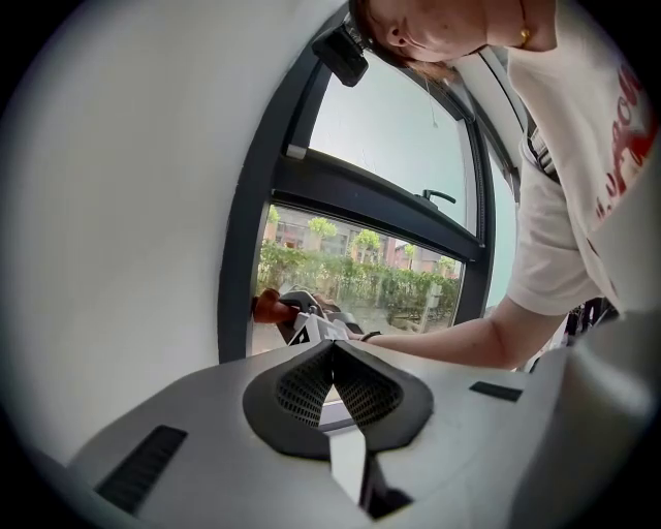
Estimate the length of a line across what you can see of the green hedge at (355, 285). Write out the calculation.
Physical span: about 12.9 cm
Endpoints: (352, 306), (360, 263)
Apparent span = sqrt((360 - 352)^2 + (306 - 263)^2) = 44 px
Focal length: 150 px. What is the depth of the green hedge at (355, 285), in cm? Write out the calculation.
Distance = focal length * physical span / apparent span = 150 * 12.9 / 44 = 44.0 cm
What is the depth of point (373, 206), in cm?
31.0
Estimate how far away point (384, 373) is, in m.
0.063
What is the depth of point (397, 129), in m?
0.383
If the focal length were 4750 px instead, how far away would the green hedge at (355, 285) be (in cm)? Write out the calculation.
Distance = focal length * physical span / apparent span = 4750 * 12.9 / 44 = 1392.6 cm
